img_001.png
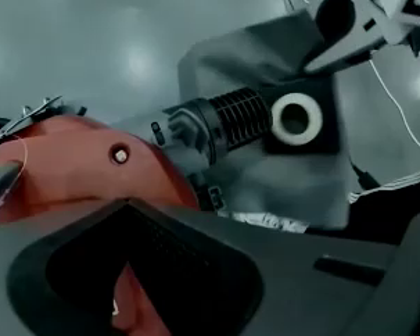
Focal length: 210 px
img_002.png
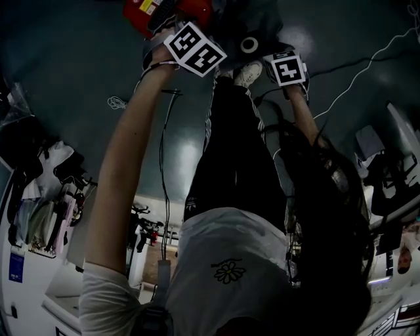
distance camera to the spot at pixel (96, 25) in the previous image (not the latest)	501 millimetres
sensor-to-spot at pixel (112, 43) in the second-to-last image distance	514 millimetres
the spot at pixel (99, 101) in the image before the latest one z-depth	503 millimetres
